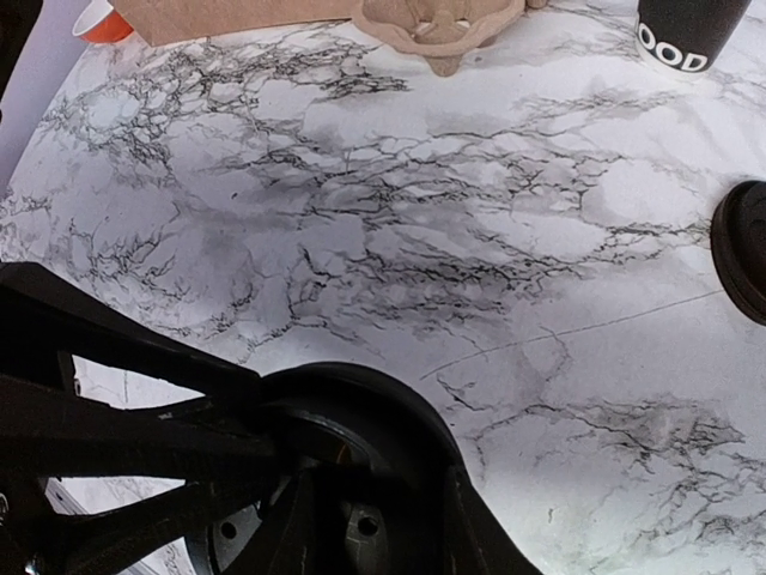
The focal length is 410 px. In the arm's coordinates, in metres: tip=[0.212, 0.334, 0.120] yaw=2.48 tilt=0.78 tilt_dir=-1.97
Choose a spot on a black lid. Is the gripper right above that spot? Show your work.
Black lid: at (727, 244)
Spot straight below the gripper: (377, 493)
Error right in the picture ≈ 0.176 m
Error up in the picture ≈ 0.090 m
Picture right, in the arm's axes = (cos(yaw), sin(yaw)) = (cos(2.48), sin(2.48)) = (-0.789, 0.614)
Picture up, in the arm's axes = (-sin(yaw), cos(yaw)) = (-0.614, -0.789)
Move = error right * picture right + error up * picture up = 0.176 * (-0.789, 0.614) + 0.090 * (-0.614, -0.789) = (-0.194, 0.037) m
Goal = tip + move = (0.212, 0.334) + (-0.194, 0.037) = (0.018, 0.371) m
Distance to move = sqrt((-0.194)^2 + 0.037^2) = 0.197 m
Lined up (within 0.02 m)? 0.197 >= 0.02, so no
